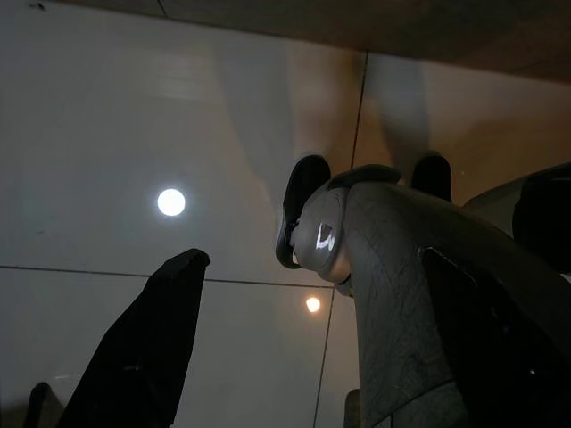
Prompt: More than 30 inches between the camera and point [247, 252]?
Response: no

Prompt: What's the as-the-crow-flies distance from point [150, 168] to point [272, 127]?
Response: 8.0 inches

Prompt: i need the depth for point [272, 127]
Response: 22.8 inches

Prompt: Between point [217, 22] and point [121, 251], what's the distance?
Response: 15.1 inches

Prompt: Tell me the distance from the viewpoint to point [350, 148].
Response: 23.8 inches

Prompt: What's the camera's distance to point [310, 127]?
Response: 23.1 inches

Prompt: Find the depth of point [150, 168].
Response: 22.6 inches

